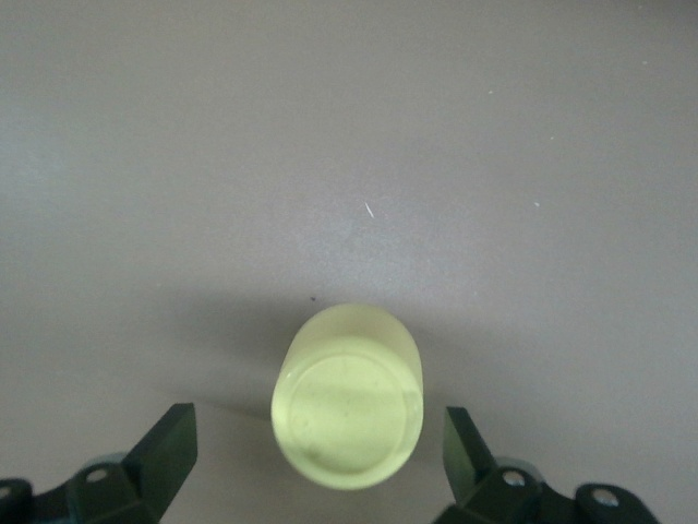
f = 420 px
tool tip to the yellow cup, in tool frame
0.9 centimeters to the right, 1.0 centimeters up, 0.8 centimeters back
